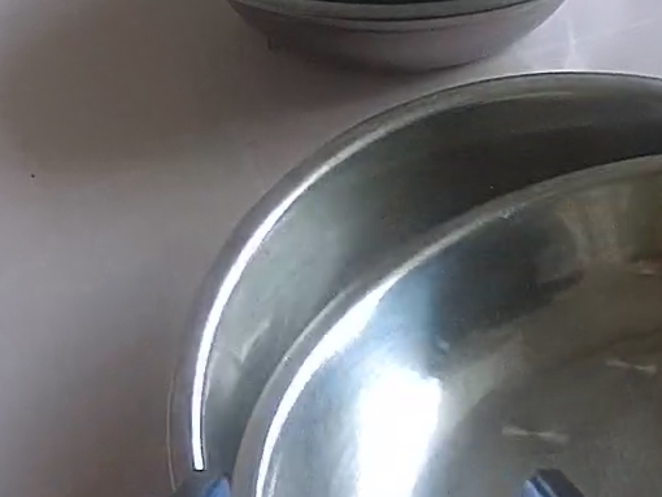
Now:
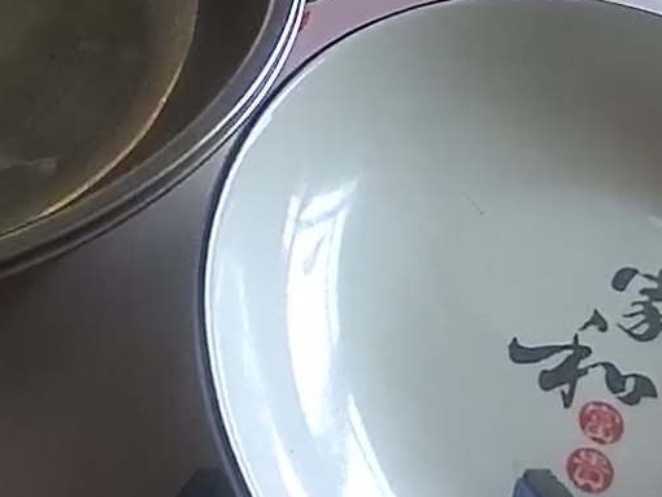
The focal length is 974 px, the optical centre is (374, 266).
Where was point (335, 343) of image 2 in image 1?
out of view
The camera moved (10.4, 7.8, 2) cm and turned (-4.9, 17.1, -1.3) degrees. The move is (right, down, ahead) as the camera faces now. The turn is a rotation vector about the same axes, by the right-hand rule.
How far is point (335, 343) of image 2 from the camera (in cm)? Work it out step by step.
In image 1: out of view, so can't triangulate
Depth ≈ 17.7 cm
